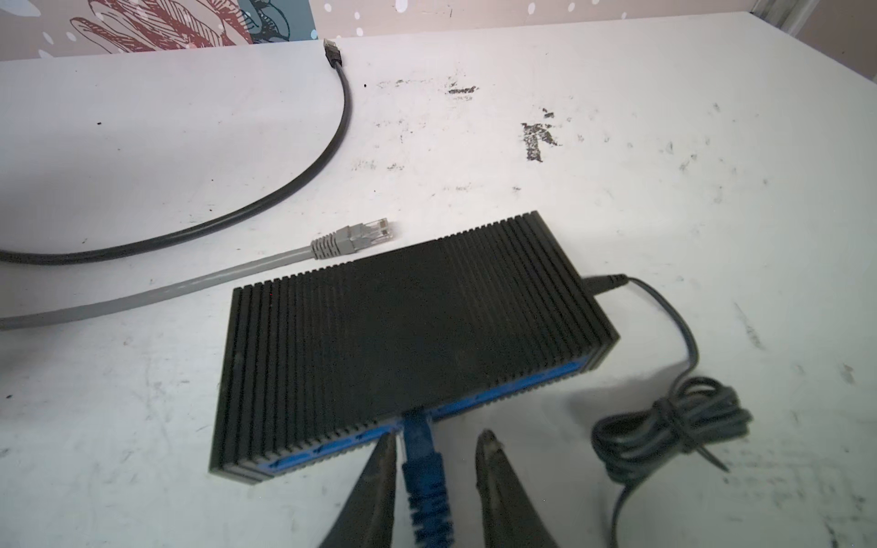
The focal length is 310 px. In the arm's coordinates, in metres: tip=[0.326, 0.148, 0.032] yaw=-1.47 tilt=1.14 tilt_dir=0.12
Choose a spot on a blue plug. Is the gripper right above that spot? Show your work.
Blue plug: pixel (424, 455)
Spot straight below the gripper: (433, 445)
Offset right in the picture ≈ -0.003 m
Offset up in the picture ≈ -0.004 m
Picture right, in the arm's axes = (cos(yaw), sin(yaw)) = (cos(-1.47), sin(-1.47)) = (0.101, -0.995)
Picture up, in the arm's axes = (-sin(yaw), cos(yaw)) = (0.995, 0.101)
Move = offset right × picture right + offset up × picture up = -0.003 × (0.101, -0.995) + (-0.004) × (0.995, 0.101) = (-0.004, 0.003) m
Goal = tip + move = (0.326, 0.148) + (-0.004, 0.003) = (0.322, 0.151) m
Distance to move = √((-0.004)² + 0.003²) = 0.005 m
Lined up (within 0.02 m)? 0.005 < 0.02, so yes
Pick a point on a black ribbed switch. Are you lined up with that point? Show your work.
Black ribbed switch: pixel (412, 332)
Spot straight below the gripper: (433, 445)
Offset right in the picture ≈ -0.008 m
Offset up in the picture ≈ 0.036 m
Picture right, in the arm's axes = (cos(yaw), sin(yaw)) = (cos(-1.47), sin(-1.47)) = (0.101, -0.995)
Picture up, in the arm's axes = (-sin(yaw), cos(yaw)) = (0.995, 0.101)
Move = offset right × picture right + offset up × picture up = -0.008 × (0.101, -0.995) + 0.036 × (0.995, 0.101) = (0.035, 0.012) m
Goal = tip + move = (0.326, 0.148) + (0.035, 0.012) = (0.361, 0.160) m
Distance to move = √(0.035² + 0.012²) = 0.037 m
Lined up (within 0.02 m)? 0.037 ≥ 0.02, so no
